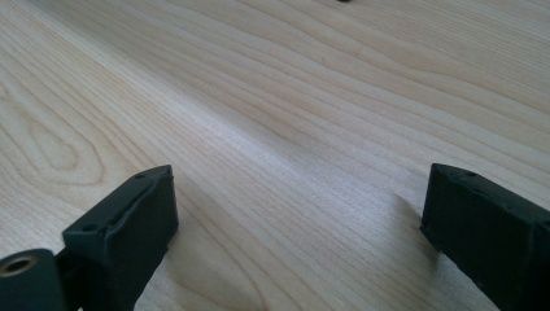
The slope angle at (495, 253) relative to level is 86°.
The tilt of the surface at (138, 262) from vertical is 3°.
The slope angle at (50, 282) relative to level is 47°.
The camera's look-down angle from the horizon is 62°.
